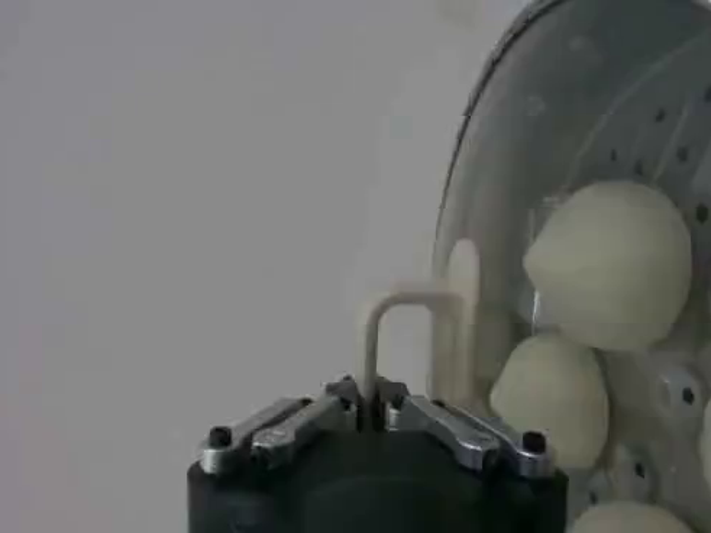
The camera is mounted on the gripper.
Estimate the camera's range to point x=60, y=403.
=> 514 millimeters.
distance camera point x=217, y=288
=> 516 millimeters.
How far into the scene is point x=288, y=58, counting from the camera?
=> 506 millimeters.
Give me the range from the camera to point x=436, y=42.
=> 515 millimeters.
